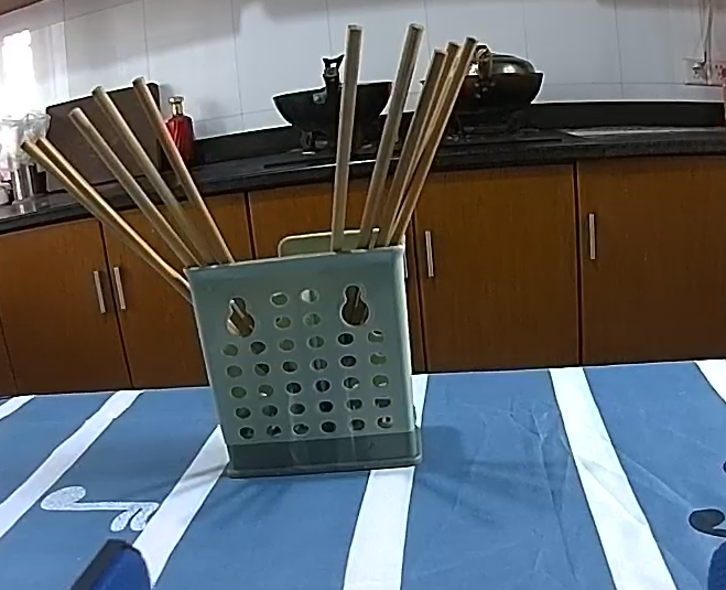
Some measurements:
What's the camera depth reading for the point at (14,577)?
0.33 metres

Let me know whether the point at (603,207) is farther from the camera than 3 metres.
no

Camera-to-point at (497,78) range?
1.63 metres

